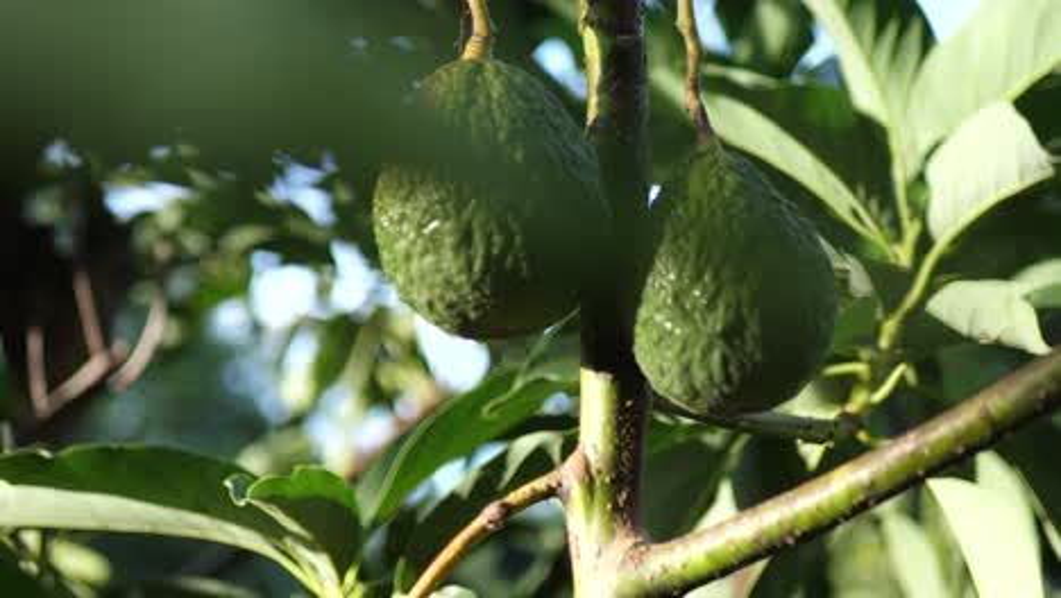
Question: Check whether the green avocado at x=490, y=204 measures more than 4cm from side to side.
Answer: Yes.

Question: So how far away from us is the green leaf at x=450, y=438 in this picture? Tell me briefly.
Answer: About 105.4cm.

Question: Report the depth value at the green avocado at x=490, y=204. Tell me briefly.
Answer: Depth: 85.7cm.

